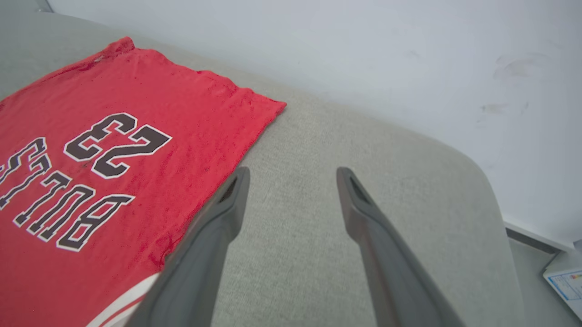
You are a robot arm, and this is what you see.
> Compute the depth of the spot at pixel (59, 305) in camera coordinates. Measure in centimeters. Leave out the unit.
17.5
> Compared to the spot at pixel (258, 240), how much farther from the lens is the spot at pixel (488, 50) (centimeters)? Leave out the unit.
17.0
> What's the 3D distance the spot at pixel (258, 240) to the spot at pixel (361, 46) (centimeters)? Leave out the unit.
45.7
